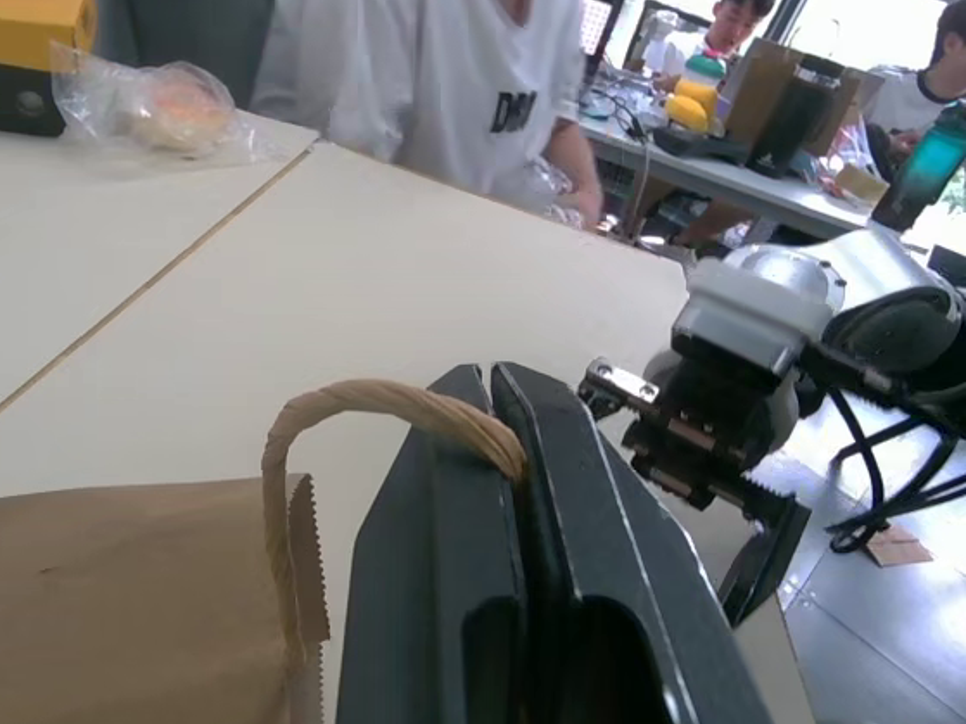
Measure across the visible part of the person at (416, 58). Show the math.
Physical span: about 43.4 cm
Edges: (266, 47), (583, 71)
Span in pixels = sqrt((583 - 266)^2 + (71 - 47)^2) = 318 px
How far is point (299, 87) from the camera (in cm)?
83.8
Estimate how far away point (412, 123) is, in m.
0.850
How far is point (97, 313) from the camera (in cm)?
40.4
